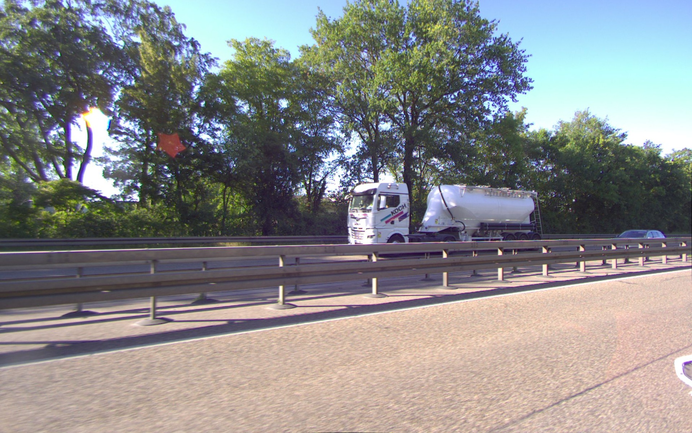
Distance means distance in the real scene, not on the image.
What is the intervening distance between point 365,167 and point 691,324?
928 inches

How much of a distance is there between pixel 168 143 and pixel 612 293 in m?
20.7

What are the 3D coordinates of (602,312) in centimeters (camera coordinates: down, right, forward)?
(148, 420, 586)

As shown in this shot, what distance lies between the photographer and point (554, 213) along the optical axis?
127ft

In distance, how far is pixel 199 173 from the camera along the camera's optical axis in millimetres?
25940

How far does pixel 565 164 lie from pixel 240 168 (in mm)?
34225

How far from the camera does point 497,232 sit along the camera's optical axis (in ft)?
72.9

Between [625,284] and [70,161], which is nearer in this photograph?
[625,284]

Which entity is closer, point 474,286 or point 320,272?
point 320,272

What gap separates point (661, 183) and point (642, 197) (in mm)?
6047

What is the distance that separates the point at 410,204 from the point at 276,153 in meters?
9.62

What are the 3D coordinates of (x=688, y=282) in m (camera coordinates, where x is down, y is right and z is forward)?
(1.52, 8.51, 8.87)

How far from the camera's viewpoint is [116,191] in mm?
21756

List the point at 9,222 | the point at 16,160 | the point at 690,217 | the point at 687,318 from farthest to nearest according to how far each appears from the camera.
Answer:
the point at 690,217, the point at 16,160, the point at 9,222, the point at 687,318

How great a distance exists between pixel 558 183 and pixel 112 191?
40125mm

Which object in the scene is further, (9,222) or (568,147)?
(568,147)

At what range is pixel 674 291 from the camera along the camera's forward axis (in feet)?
25.0

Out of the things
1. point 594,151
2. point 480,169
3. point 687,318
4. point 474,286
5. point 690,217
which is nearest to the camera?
point 687,318

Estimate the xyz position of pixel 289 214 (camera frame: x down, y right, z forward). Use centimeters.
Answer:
(-33, -408, 2444)

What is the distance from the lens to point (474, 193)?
20.4 m

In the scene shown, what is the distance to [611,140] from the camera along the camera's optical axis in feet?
139

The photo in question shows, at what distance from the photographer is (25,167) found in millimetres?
22712

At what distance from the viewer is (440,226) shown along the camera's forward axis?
792 inches
